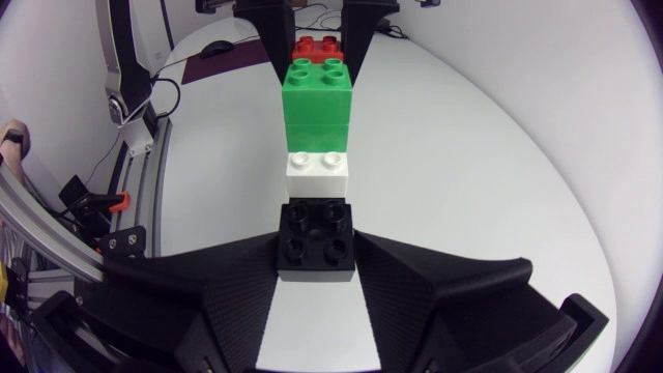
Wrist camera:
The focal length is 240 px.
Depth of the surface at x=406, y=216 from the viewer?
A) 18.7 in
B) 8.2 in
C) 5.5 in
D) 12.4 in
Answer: D
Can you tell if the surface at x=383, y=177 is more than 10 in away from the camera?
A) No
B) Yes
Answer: B
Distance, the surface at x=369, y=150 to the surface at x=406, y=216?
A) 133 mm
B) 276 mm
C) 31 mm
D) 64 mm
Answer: A
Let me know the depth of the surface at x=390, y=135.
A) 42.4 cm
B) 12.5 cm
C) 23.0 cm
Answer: A
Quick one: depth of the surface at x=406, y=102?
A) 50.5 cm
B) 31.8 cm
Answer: A
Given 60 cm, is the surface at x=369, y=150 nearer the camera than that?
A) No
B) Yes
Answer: B
